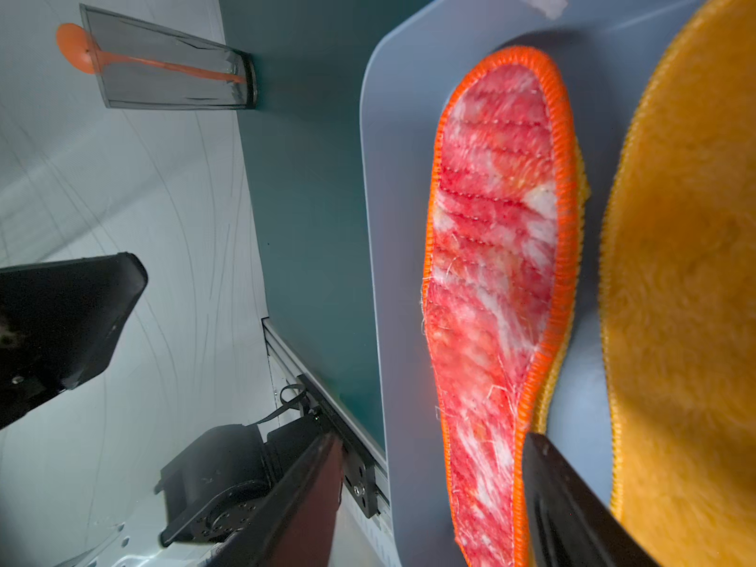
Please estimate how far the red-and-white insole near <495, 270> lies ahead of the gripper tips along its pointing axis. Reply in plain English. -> Still 4.6 cm.
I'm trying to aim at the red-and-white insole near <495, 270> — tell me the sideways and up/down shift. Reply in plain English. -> Jog 2.6 cm to the right and 3.6 cm up.
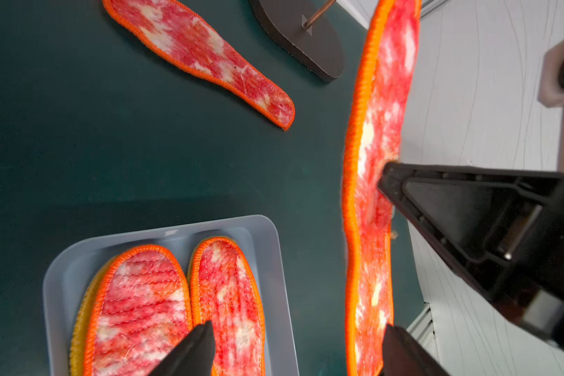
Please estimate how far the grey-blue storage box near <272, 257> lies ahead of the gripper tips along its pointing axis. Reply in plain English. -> Still 15.7 cm.
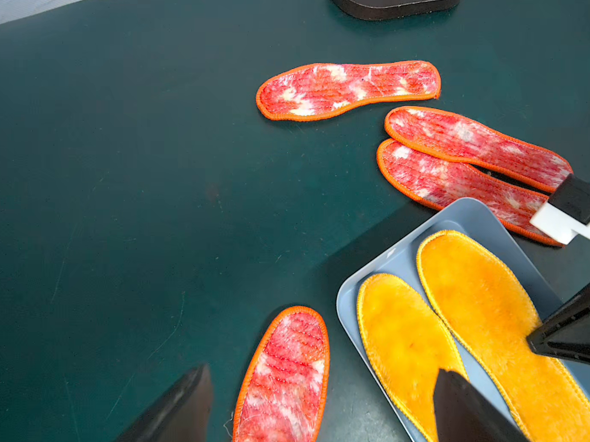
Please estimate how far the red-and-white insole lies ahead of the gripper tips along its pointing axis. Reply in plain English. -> Still 9.5 cm.
